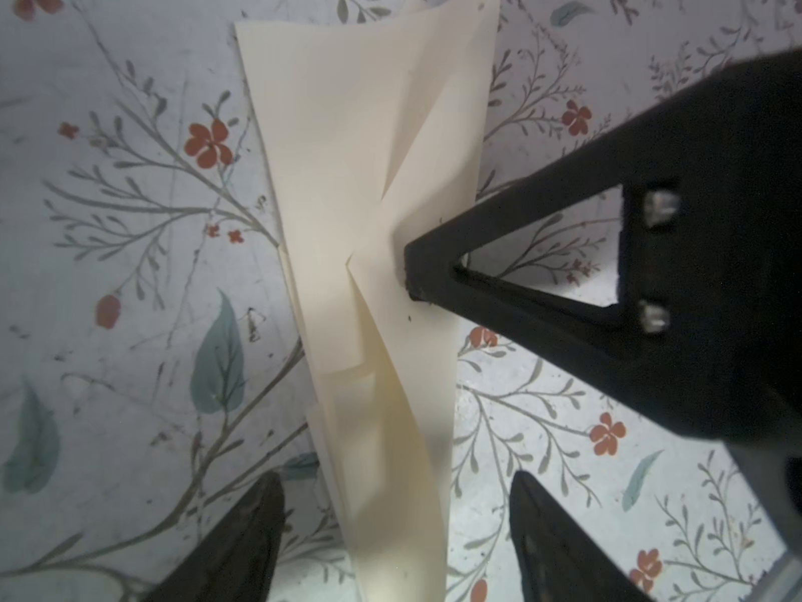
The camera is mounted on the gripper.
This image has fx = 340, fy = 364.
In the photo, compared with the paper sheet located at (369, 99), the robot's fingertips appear lower.
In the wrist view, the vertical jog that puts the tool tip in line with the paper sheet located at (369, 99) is 0.093 meters up.
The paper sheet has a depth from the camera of 0.110 meters.
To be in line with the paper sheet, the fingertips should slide 0.007 meters to the left.
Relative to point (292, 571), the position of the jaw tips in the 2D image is higher.
